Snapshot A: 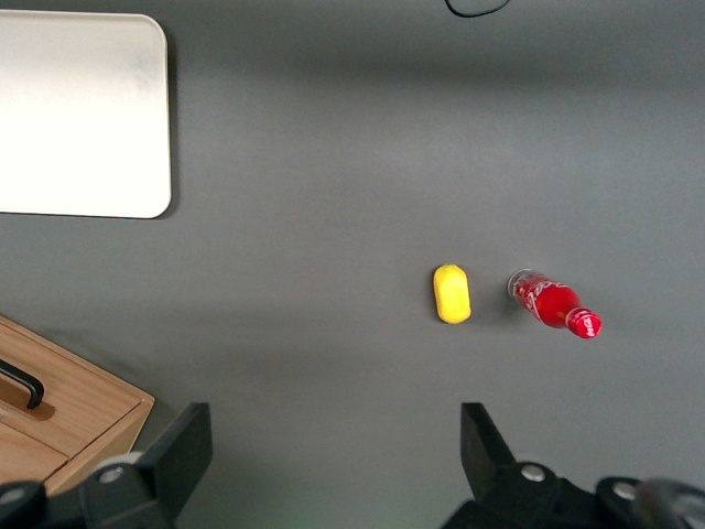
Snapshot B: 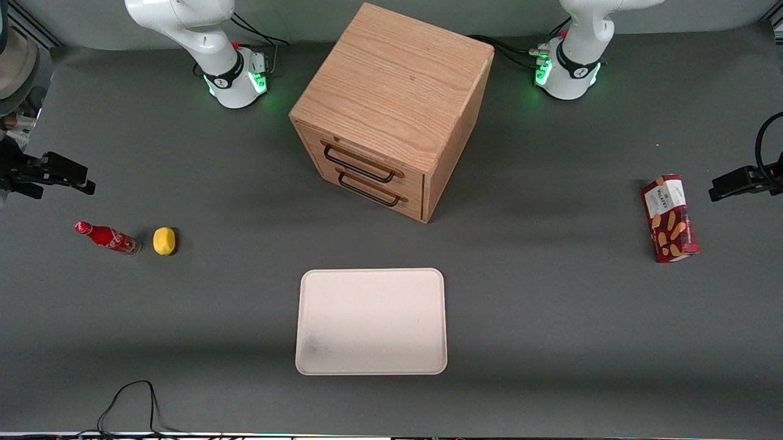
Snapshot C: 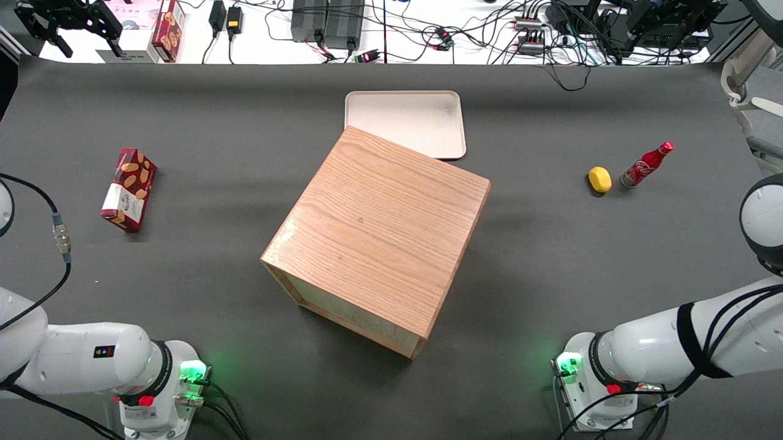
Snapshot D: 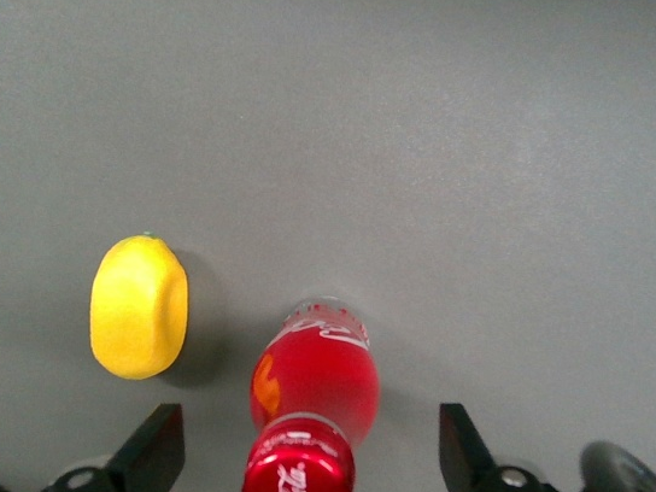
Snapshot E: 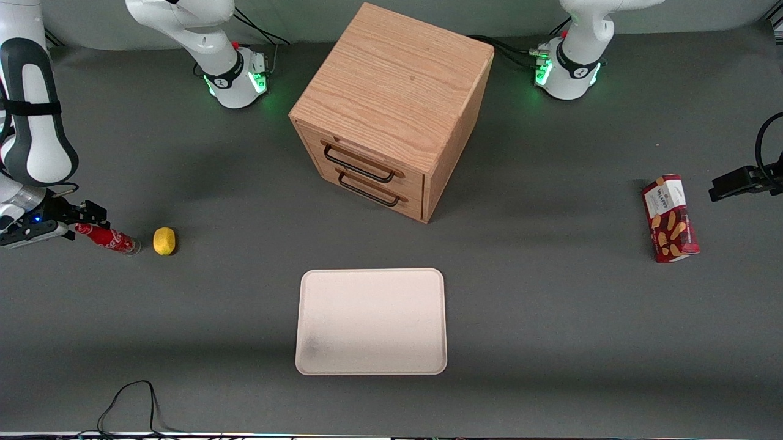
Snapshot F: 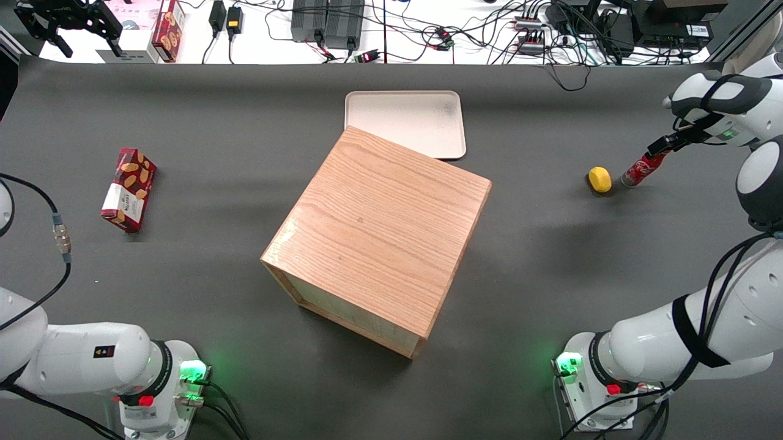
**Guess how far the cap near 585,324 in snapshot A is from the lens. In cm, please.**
Close to 41.5 centimetres.

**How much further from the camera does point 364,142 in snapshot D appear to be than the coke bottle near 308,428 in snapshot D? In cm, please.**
Point 364,142 in snapshot D is 17.2 centimetres farther back.

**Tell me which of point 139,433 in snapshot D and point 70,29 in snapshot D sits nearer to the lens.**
Point 139,433 in snapshot D is closer to the camera.

